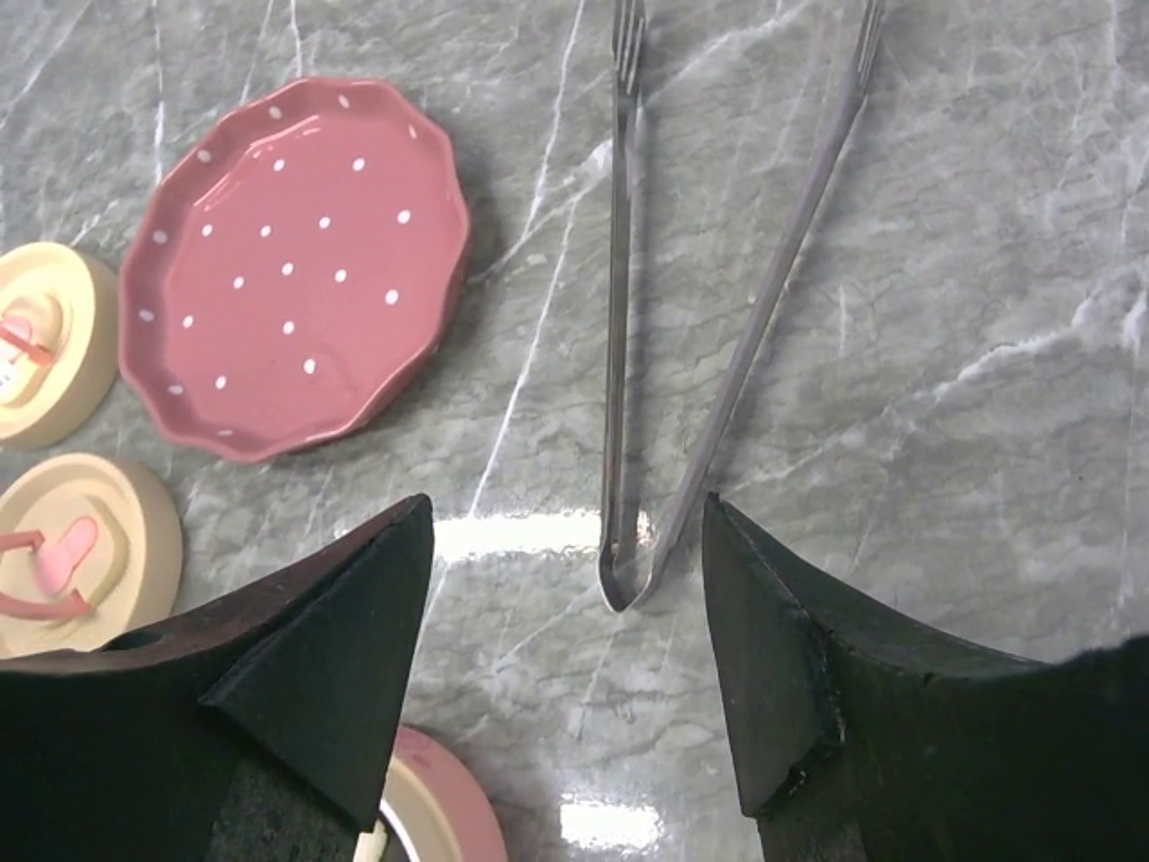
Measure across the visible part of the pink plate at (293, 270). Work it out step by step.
Real span ≈ 19.1 cm
Opposite edges: (152, 414), (439, 127)
Span in pixels = √((439 - 152)² + (414 - 127)²) = 406 px
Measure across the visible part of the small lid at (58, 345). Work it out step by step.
Real span ≈ 10.9 cm
Opposite edges: (58, 245), (58, 440)
Span in pixels = 440 - 245 = 195 px
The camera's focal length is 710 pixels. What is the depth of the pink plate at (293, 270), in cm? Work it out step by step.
Depth = focal length · real span / span in pixels = 710 · 19.1 / 406 = 33.4 cm
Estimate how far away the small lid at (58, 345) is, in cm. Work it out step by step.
Depth = focal length · real span / span in pixels = 710 · 10.9 / 195 = 39.7 cm
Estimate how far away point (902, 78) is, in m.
0.29
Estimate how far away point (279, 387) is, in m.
0.33
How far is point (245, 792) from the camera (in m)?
0.07
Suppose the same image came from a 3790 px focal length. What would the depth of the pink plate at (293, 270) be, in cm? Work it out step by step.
Depth = focal length · real span / span in pixels = 3790 · 19.1 / 406 = 178.3 cm
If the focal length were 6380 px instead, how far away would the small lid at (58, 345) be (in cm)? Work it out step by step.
Depth = focal length · real span / span in pixels = 6380 · 10.9 / 195 = 356.6 cm
